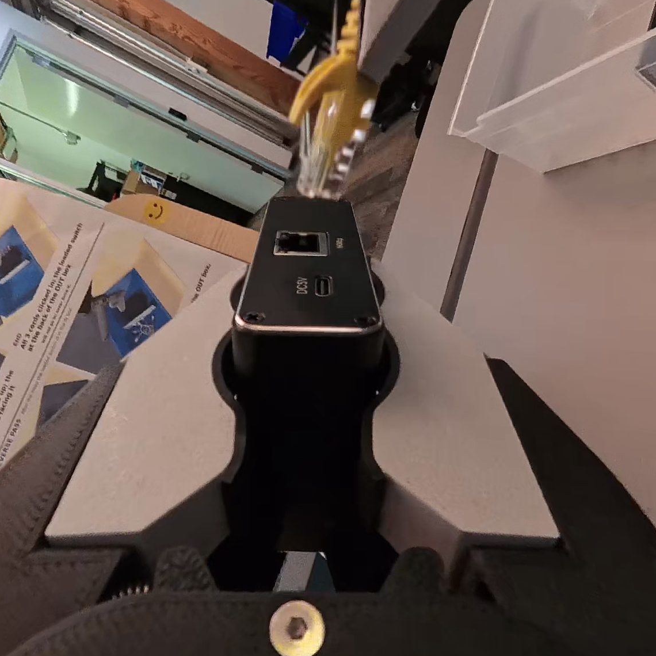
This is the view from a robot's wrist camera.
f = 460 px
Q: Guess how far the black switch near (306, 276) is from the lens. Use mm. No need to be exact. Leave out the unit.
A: 97
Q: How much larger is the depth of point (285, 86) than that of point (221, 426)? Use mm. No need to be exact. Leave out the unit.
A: 2769
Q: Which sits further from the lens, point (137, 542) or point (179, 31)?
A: point (179, 31)
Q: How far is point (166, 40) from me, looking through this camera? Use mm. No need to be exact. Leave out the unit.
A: 2587
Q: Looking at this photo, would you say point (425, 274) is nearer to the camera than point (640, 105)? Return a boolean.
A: False
